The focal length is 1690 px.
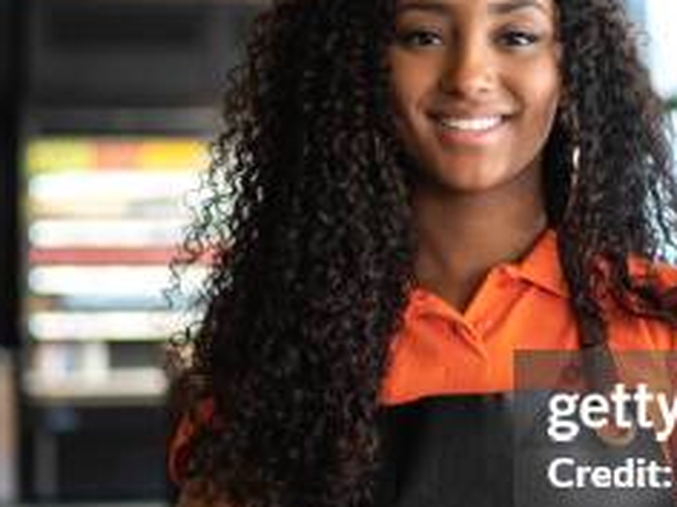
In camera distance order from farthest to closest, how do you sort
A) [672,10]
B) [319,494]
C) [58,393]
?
[58,393], [672,10], [319,494]

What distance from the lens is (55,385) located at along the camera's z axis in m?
9.27

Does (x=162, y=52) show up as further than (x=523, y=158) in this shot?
Yes

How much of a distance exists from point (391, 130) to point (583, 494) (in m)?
0.32

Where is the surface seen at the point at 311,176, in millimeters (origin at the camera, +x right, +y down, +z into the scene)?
(-22, -63, 1366)

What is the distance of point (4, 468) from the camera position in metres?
9.17

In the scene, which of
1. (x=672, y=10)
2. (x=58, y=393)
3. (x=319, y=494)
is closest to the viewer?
(x=319, y=494)

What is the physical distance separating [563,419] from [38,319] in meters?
8.26

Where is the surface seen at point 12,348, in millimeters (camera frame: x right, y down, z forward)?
(-1797, 522, 9351)

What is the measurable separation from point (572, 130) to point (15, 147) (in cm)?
820

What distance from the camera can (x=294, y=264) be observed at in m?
1.37

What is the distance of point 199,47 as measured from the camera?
9.50 metres

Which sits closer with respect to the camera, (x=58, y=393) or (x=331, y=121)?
(x=331, y=121)

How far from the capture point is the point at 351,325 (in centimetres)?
132

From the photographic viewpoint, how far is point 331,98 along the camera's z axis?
1365 millimetres

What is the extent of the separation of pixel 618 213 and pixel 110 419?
803cm

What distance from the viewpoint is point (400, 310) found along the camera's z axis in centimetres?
134

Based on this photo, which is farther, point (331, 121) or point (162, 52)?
point (162, 52)

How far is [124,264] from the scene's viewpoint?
9.51m

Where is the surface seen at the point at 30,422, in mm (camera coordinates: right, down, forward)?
(-1675, 919, 9205)

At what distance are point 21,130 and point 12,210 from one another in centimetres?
48

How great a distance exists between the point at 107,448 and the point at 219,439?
8078 millimetres

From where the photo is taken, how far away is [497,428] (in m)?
1.29
